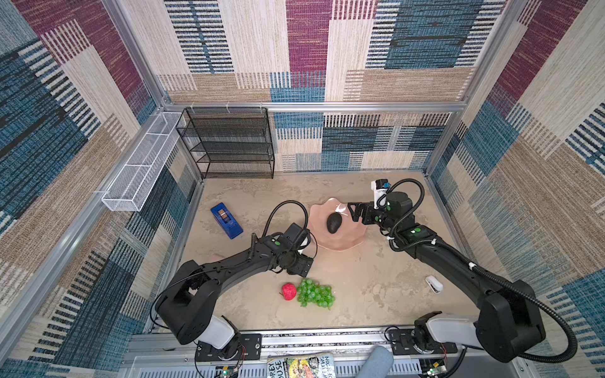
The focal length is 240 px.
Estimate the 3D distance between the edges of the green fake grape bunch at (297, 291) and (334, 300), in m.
0.131
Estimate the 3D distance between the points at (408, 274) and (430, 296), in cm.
9.8
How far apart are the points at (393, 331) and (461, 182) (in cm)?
67.4
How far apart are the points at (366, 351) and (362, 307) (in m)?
0.128
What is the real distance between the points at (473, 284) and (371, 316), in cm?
42.7
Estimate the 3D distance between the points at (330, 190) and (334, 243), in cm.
30.0
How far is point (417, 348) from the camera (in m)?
0.731
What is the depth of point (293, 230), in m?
0.700
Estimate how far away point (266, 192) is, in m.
1.170
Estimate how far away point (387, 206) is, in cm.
66.2
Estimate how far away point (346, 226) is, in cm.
101.0
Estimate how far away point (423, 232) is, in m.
0.613
